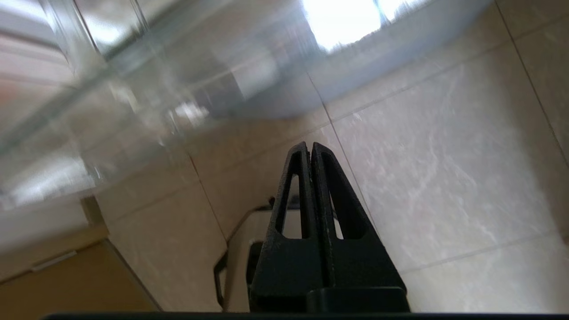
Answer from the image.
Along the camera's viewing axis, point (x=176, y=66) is 32.6 cm out.
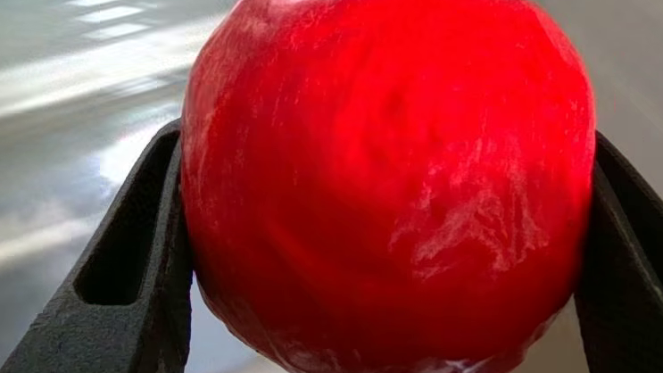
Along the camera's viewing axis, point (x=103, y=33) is 53.8 cm out.
